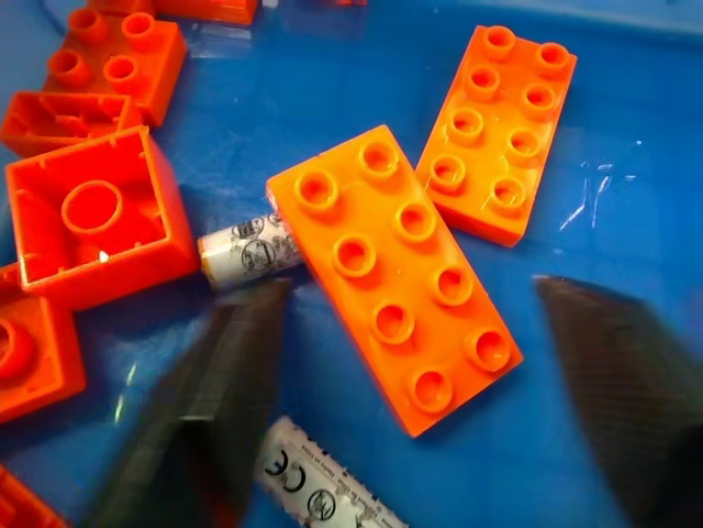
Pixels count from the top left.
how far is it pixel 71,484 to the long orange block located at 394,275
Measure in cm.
About 8.3 cm
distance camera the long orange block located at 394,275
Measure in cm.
About 9.6 cm
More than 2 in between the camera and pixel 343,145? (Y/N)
Y
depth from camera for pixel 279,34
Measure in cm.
About 13.9 cm
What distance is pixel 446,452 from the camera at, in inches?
About 4.0 in
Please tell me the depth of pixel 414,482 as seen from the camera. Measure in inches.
About 3.9 in
